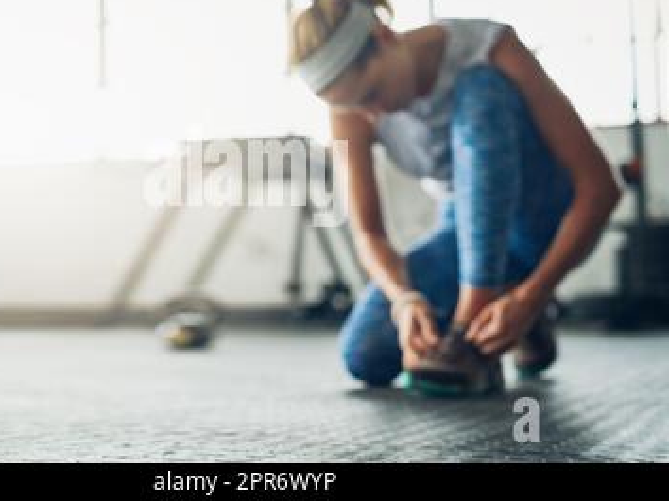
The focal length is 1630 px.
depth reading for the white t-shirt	282 cm
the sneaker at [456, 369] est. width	11 cm
